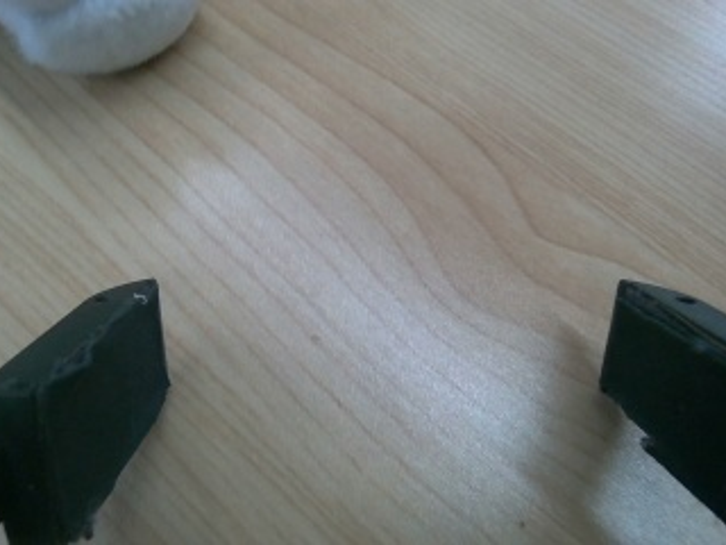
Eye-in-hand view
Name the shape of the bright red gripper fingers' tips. The gripper fingers are black, not red.
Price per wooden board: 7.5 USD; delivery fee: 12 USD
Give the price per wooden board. 7.5 USD
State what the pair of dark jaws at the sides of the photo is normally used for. Gripping and holding objects.
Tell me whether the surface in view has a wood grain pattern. Yes, it does.
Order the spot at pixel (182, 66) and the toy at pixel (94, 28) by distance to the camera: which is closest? the toy at pixel (94, 28)
